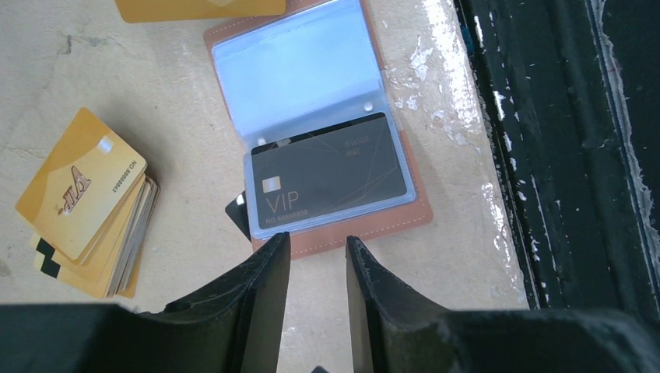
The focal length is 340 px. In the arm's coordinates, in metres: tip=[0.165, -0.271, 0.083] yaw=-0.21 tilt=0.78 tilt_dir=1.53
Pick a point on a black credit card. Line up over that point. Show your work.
Black credit card: pixel (326, 171)
Where the gripper would land: (331, 228)
Offset right in the picture: about -0.004 m
Offset up in the picture: about 0.031 m
Picture right, in the arm's axes = (cos(yaw), sin(yaw)) = (cos(-0.21), sin(-0.21)) = (0.978, -0.208)
Picture up, in the arm's axes = (-sin(yaw), cos(yaw)) = (0.208, 0.978)
Move = offset right * picture right + offset up * picture up = -0.004 * (0.978, -0.208) + 0.031 * (0.208, 0.978) = (0.003, 0.031) m
Target = tip + move = (0.165, -0.271) + (0.003, 0.031) = (0.168, -0.240) m
Length of the move = sqrt(0.003^2 + 0.031^2) = 0.031 m
Lined up already (within 0.02 m)? 0.031 >= 0.02, so no
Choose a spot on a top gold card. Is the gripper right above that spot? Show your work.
Top gold card: pixel (93, 167)
Where the gripper would land: (331, 228)
Offset right in the picture: about -0.151 m
Offset up in the picture: about 0.032 m
Picture right, in the arm's axes = (cos(yaw), sin(yaw)) = (cos(-0.21), sin(-0.21)) = (0.978, -0.208)
Picture up, in the arm's axes = (-sin(yaw), cos(yaw)) = (0.208, 0.978)
Move = offset right * picture right + offset up * picture up = -0.151 * (0.978, -0.208) + 0.032 * (0.208, 0.978) = (-0.141, 0.063) m
Target = tip + move = (0.165, -0.271) + (-0.141, 0.063) = (0.024, -0.208) m
Length of the move = sqrt((-0.141)^2 + 0.063^2) = 0.154 m
Lined up (within 0.02 m)? 0.154 >= 0.02, so no
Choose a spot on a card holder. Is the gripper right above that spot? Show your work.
Card holder: pixel (296, 60)
Where the gripper would land: (331, 228)
Offset right in the picture: about -0.025 m
Offset up in the picture: about 0.098 m
Picture right, in the arm's axes = (cos(yaw), sin(yaw)) = (cos(-0.21), sin(-0.21)) = (0.978, -0.208)
Picture up, in the arm's axes = (-sin(yaw), cos(yaw)) = (0.208, 0.978)
Move = offset right * picture right + offset up * picture up = -0.025 * (0.978, -0.208) + 0.098 * (0.208, 0.978) = (-0.004, 0.101) m
Target = tip + move = (0.165, -0.271) + (-0.004, 0.101) = (0.161, -0.170) m
Length of the move = sqrt((-0.004)^2 + 0.101^2) = 0.101 m
Lined up (within 0.02 m)? 0.101 >= 0.02, so no
